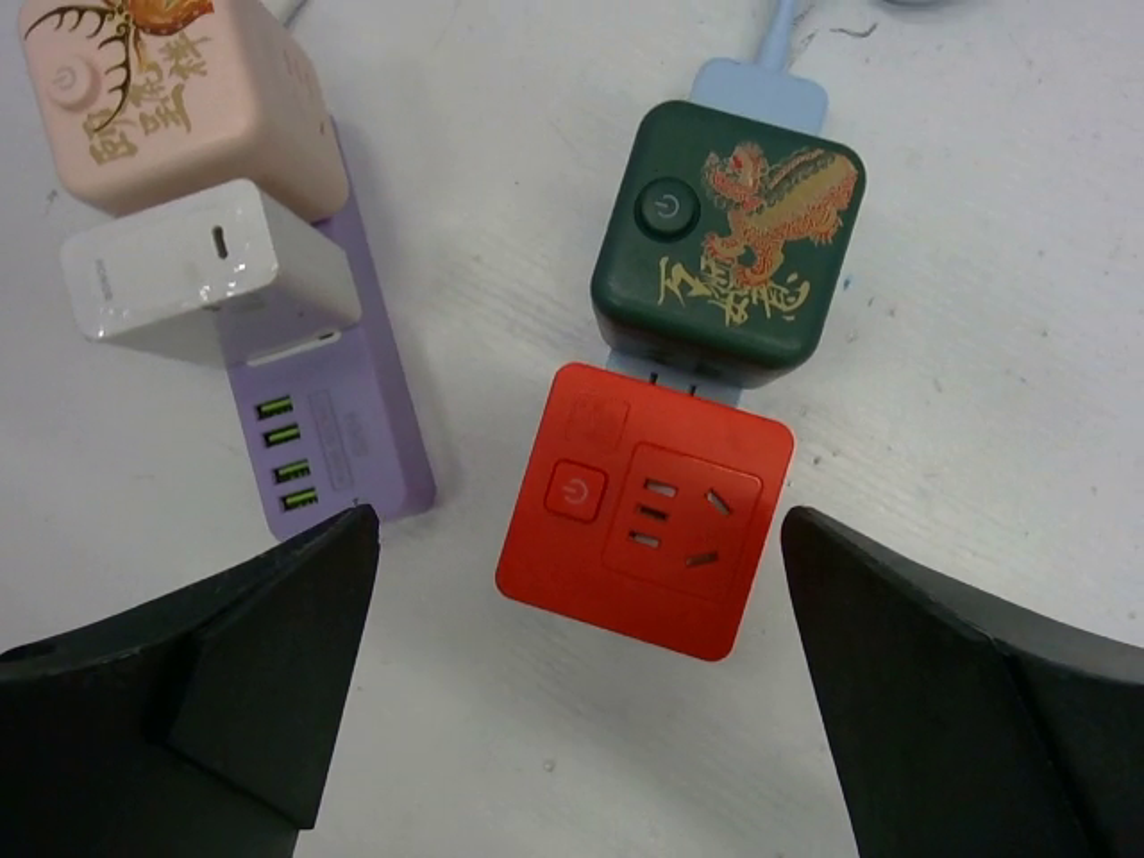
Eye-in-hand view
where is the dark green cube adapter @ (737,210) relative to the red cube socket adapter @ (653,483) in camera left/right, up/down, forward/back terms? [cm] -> right by 2.0 centimetres, up by 6.5 centimetres and back by 0.1 centimetres
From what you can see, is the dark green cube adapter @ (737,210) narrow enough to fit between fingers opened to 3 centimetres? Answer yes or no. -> no
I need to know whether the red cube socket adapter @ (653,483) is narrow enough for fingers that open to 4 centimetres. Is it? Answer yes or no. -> no
